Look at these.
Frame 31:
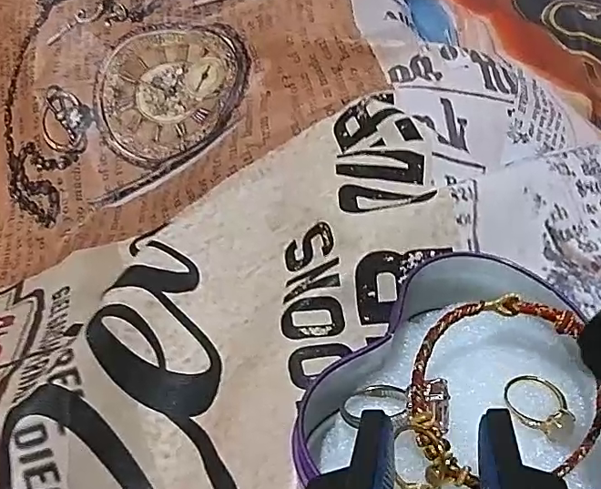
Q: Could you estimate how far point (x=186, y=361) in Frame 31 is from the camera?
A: It's 21.3 centimetres away.
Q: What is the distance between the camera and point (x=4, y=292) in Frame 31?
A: Estimated at 34.9 centimetres.
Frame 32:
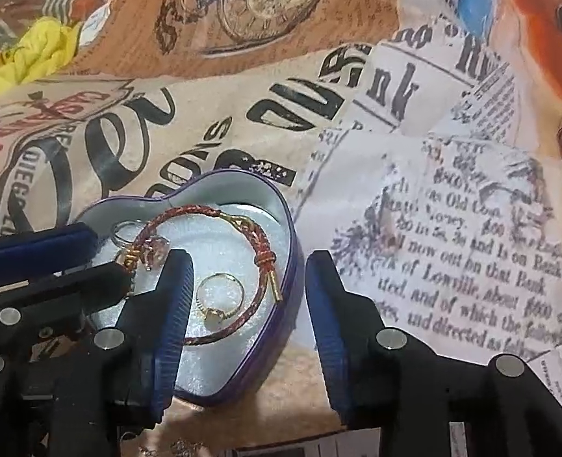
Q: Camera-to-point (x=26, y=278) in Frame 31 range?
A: About 36.4 centimetres.
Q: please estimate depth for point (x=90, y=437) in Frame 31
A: I'd say 18.0 centimetres.
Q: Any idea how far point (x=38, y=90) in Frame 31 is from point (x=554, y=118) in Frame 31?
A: 38.3 centimetres
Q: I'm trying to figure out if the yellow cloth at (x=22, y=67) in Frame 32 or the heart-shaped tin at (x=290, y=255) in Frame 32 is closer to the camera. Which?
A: The closer one is the heart-shaped tin.
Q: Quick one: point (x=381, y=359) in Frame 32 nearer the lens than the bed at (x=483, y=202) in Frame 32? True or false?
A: true
